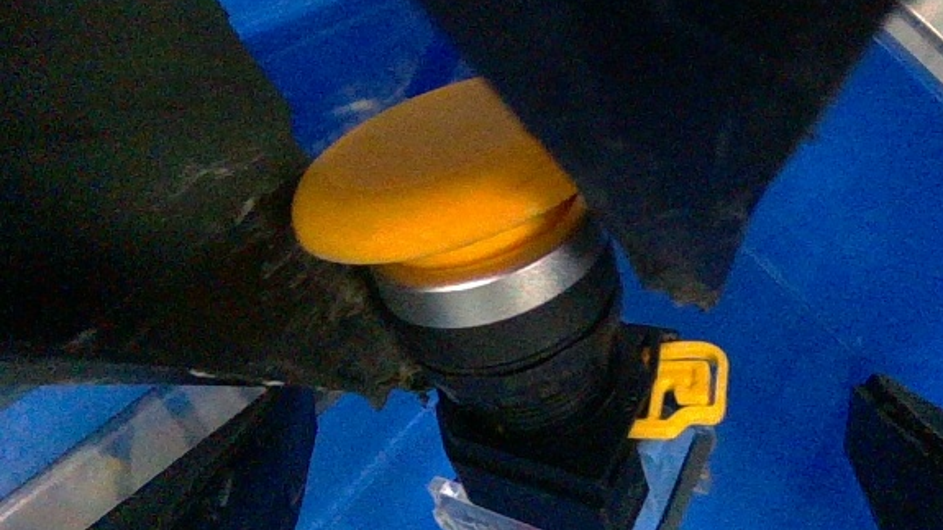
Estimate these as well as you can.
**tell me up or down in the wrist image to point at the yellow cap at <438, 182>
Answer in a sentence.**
As shown by the wrist cam, the gripper reaches the yellow cap at <438, 182> in aim by moving up.

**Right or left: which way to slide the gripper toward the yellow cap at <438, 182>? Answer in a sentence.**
Measured against the claw, the yellow cap at <438, 182> lies left.

